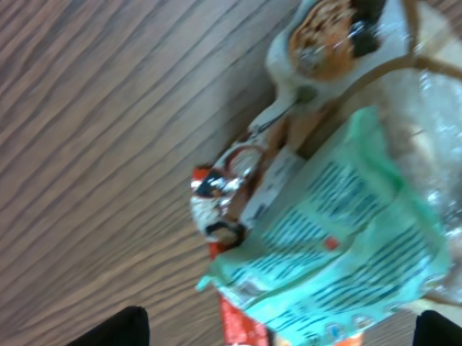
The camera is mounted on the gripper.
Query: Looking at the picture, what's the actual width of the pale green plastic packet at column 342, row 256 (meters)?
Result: 0.071
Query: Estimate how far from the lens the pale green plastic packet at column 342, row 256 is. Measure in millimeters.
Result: 150
